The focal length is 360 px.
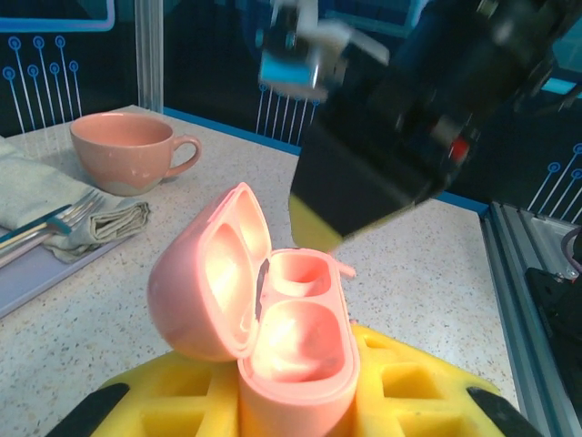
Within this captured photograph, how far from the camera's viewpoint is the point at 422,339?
0.330 meters

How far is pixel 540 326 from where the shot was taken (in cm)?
37.7

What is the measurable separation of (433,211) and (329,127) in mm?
453

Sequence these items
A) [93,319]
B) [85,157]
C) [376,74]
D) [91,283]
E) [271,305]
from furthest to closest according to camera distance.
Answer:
[85,157], [91,283], [93,319], [376,74], [271,305]

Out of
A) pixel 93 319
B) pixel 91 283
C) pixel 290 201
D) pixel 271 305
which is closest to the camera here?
pixel 271 305

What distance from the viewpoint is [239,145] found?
65.6 cm

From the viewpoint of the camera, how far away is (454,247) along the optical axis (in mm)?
482

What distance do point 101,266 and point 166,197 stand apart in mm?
145

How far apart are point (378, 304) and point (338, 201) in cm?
22.8

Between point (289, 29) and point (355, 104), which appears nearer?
point (355, 104)

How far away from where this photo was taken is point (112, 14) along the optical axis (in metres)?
0.631

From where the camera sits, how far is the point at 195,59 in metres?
0.715

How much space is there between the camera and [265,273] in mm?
87

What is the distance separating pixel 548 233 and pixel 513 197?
0.290ft

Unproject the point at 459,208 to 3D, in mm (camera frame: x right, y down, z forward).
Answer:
(283, -17, 592)

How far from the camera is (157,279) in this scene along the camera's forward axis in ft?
0.178

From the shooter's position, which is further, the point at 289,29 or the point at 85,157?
the point at 85,157

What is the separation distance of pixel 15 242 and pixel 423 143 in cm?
35.4

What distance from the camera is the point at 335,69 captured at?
189 mm

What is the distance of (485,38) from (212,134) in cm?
58.7

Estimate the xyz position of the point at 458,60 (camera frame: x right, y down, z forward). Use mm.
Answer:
(70, -66, 147)

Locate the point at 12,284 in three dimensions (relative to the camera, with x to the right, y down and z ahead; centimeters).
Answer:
(-23.5, 5.6, 29.6)
